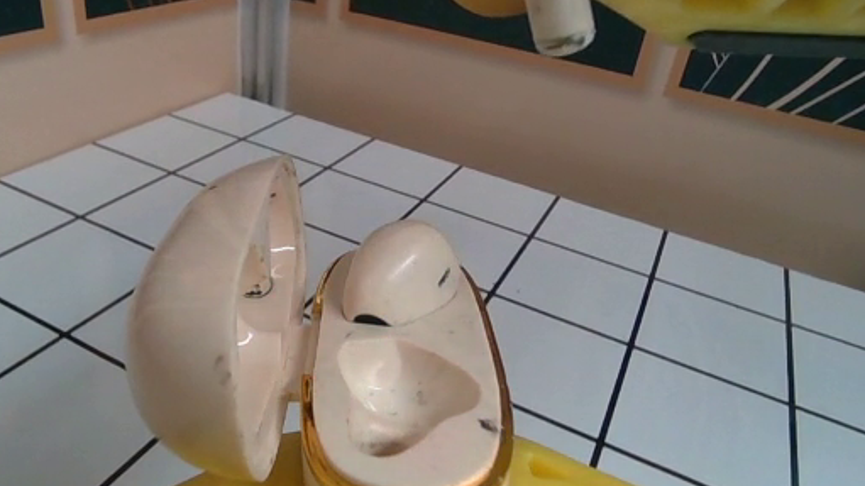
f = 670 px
distance from camera to the small salmon-pink rounded plastic case @ (393, 373)?

Approx. 7.8 centimetres.

Looking at the picture, what's the actual width of the earbud @ (405, 273)?

Approx. 1.6 centimetres.

